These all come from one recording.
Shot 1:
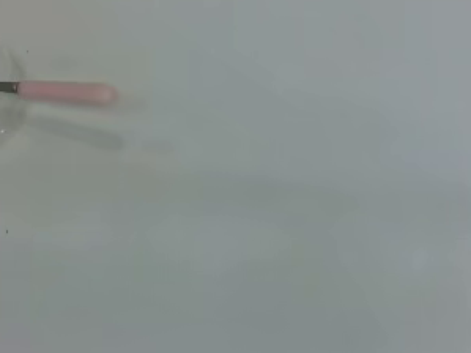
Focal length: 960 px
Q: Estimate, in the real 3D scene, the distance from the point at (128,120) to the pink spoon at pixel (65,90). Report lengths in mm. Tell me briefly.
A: About 42 mm, straight-line.
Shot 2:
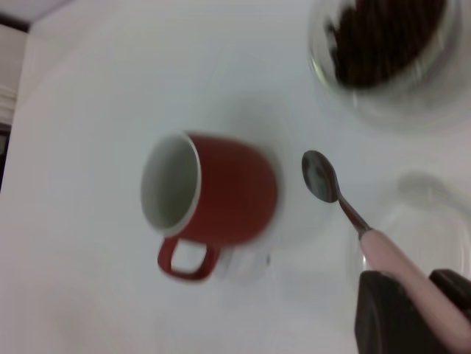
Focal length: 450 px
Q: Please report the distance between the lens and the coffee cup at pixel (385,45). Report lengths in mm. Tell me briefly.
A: The camera is 261 mm from the coffee cup at pixel (385,45).
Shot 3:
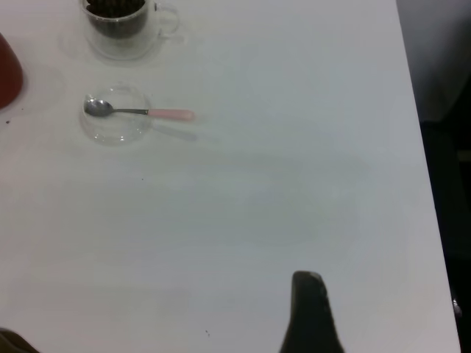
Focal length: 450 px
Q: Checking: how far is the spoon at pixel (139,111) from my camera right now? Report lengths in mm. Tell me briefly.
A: 567 mm, roughly.
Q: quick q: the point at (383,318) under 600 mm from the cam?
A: yep
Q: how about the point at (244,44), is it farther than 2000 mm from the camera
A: nope
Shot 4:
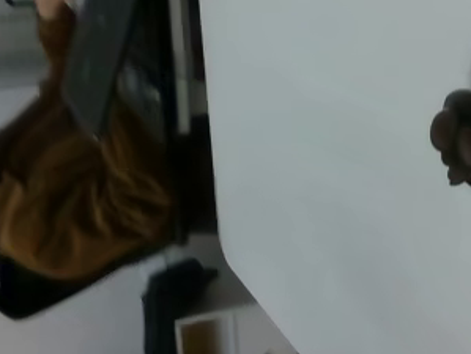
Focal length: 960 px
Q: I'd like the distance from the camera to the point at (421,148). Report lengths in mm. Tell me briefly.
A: Around 488 mm.
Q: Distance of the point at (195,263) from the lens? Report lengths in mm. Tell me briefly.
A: Roughly 3244 mm.
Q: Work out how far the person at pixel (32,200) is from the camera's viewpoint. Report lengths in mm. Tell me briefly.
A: The depth is 1881 mm.
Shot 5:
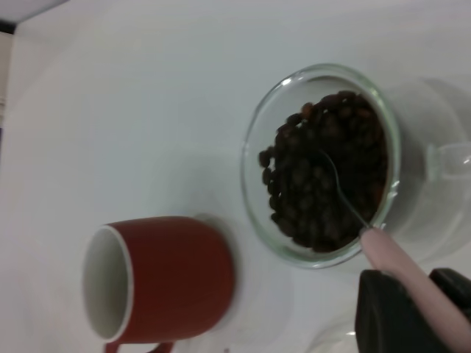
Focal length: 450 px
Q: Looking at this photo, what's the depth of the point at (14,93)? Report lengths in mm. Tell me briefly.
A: 793 mm from the camera.
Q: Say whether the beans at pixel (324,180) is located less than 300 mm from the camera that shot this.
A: yep
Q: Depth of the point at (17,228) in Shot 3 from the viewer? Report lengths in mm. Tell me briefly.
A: Depth: 485 mm.
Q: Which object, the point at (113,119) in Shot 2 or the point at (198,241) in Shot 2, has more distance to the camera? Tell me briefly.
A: The point at (113,119) in Shot 2 is deeper.
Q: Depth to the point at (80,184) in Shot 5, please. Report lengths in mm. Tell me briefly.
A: Its depth is about 564 mm.
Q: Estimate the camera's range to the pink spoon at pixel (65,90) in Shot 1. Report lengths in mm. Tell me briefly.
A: Its depth is about 567 mm.
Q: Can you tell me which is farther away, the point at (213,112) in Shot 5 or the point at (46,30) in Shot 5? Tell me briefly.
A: It would be the point at (46,30) in Shot 5.
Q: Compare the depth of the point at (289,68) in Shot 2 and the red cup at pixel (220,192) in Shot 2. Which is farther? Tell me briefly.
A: the point at (289,68) in Shot 2
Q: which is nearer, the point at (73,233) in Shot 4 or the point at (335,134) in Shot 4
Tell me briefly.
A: The point at (335,134) in Shot 4 is in front.
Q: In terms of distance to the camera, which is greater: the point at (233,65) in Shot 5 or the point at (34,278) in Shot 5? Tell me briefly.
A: The point at (34,278) in Shot 5.
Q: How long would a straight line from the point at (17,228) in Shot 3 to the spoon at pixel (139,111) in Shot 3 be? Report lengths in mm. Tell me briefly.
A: Just about 197 mm.
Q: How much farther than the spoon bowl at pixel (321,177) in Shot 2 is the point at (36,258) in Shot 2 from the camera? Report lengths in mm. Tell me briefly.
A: Looks like 487 mm.
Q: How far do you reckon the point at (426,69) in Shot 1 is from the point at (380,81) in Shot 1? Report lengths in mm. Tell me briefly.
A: I get 30 mm.
